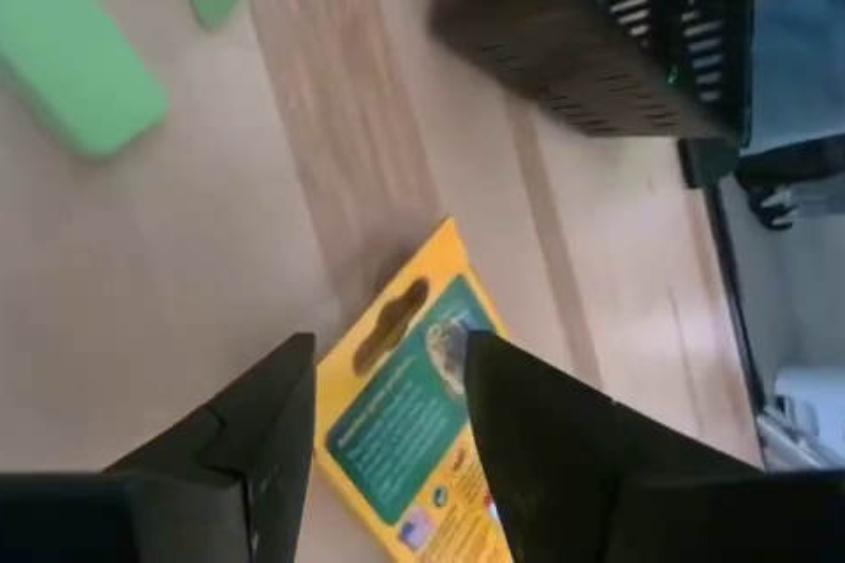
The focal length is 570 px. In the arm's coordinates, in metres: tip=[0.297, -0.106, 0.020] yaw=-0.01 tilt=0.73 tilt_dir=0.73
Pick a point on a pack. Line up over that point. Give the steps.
Pack: at (400, 451)
Going straight down, the gripper lands at: (304, 345)
Offset right in the image: about 0.023 m
Offset up in the image: about -0.026 m
Image right, in the arm's axes = (cos(yaw), sin(yaw)) = (cos(-0.01), sin(-0.01)) = (1.000, -0.010)
Image up, in the arm's axes = (-sin(yaw), cos(yaw)) = (0.010, 1.000)
Move = offset right * image right + offset up * image up = 0.023 * (1.000, -0.010) + (-0.026) * (0.010, 1.000) = (0.023, -0.026) m
Target = tip + move = (0.297, -0.106) + (0.023, -0.026) = (0.320, -0.132) m
Length of the move = sqrt(0.023^2 + (-0.026)^2) = 0.035 m
Lined up to begin with (within 0.02 m)? 0.035 >= 0.02, so no
